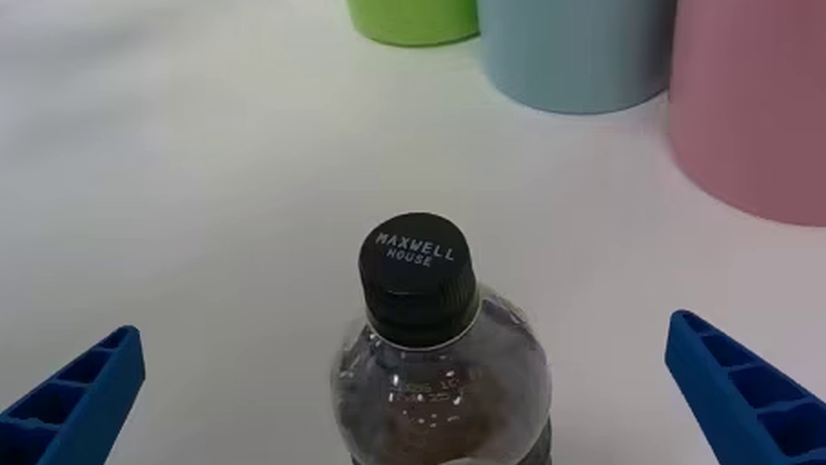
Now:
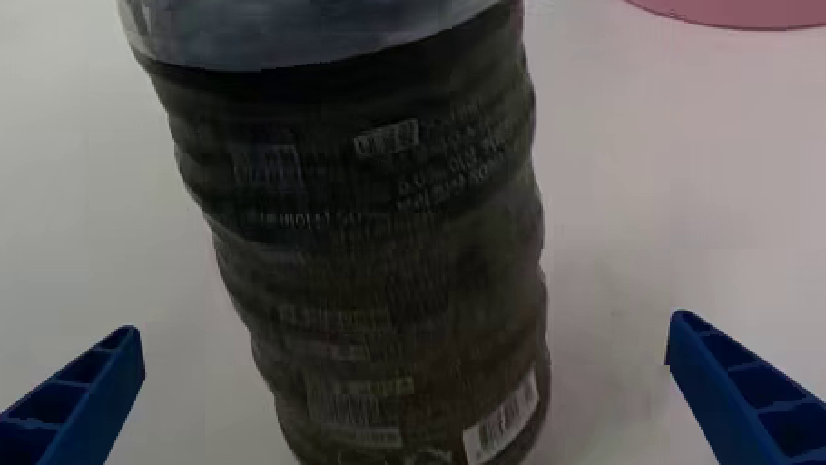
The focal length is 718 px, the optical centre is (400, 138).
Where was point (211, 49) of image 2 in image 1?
out of view
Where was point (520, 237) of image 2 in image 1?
out of view
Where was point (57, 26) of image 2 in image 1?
[209, 100]
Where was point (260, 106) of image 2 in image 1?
out of view
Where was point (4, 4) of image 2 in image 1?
[163, 62]
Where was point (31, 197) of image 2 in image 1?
[208, 298]
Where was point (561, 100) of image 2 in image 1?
[605, 272]
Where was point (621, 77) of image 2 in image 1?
[656, 254]
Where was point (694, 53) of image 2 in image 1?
[720, 237]
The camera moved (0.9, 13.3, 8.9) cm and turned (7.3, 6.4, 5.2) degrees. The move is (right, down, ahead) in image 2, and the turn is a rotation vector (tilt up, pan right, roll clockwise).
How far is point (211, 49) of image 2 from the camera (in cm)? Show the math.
In image 1: out of view, so can't triangulate
Depth ≈ 9.8 cm
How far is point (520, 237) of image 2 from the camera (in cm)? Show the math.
In image 1: out of view, so can't triangulate
Depth ≈ 13.5 cm
